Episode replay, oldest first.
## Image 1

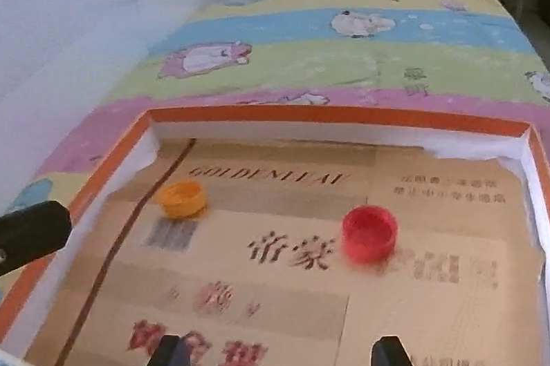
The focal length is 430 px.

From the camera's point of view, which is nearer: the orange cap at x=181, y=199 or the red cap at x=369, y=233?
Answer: The red cap
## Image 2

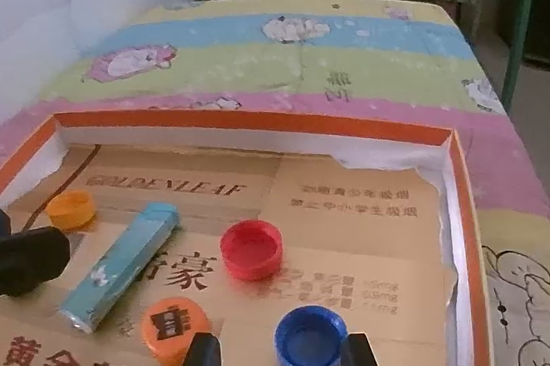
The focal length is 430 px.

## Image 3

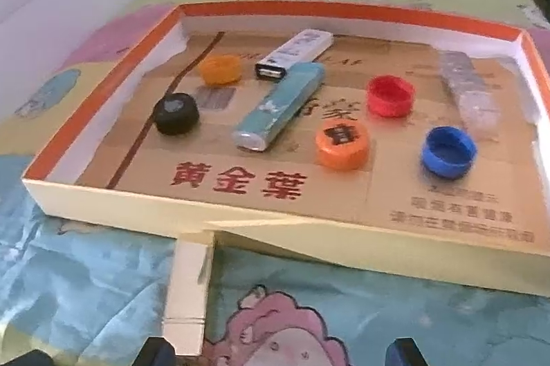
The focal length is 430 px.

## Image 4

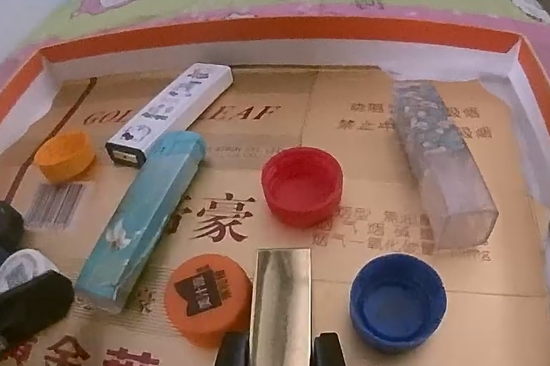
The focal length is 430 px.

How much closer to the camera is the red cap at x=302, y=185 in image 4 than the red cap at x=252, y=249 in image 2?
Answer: 5.0 cm
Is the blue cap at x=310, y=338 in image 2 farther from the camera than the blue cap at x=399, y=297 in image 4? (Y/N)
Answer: Y
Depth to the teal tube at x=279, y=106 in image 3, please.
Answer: 24.6 cm
